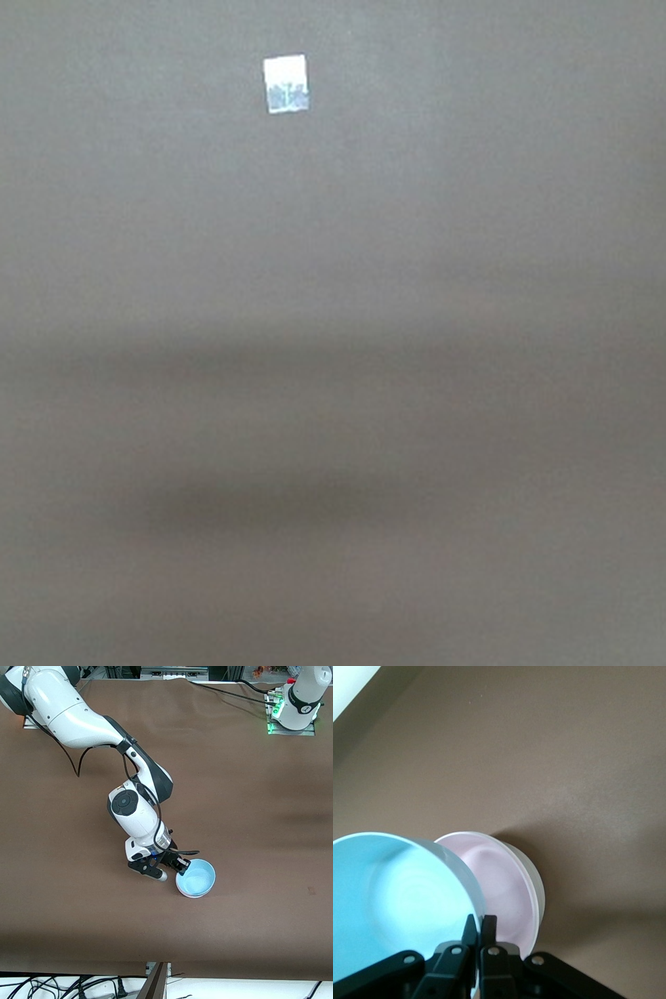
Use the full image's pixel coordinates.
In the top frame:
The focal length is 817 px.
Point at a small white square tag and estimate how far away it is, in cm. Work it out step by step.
Position in the image: (285, 83)
Edge pixels: (283, 55), (289, 112)
Size in the image = sqrt((289 - 283)**2 + (112 - 55)**2) = 57 px
Actual size ~ 3.2 cm
Depth = focal length * actual size / size in the image = 817 * 3.2 / 57 = 45.9 cm
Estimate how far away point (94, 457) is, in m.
0.546
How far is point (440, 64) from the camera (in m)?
0.476
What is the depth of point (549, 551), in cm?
56.9
